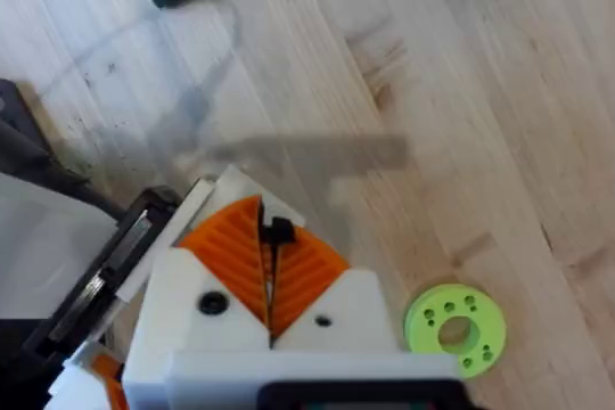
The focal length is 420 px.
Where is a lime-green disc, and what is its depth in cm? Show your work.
Location: (451, 301)
Edge pixels: (412, 304), (501, 349)
Size in the image = √((501 − 412)² + (349 − 304)²) = 100 px
Physical size ≈ 9.1 cm
Distance = focal length × physical size ÷ size in the image = 420 × 9.1 ÷ 100 = 38.2 cm
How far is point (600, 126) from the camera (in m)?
0.377
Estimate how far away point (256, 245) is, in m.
0.151
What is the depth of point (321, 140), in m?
0.384
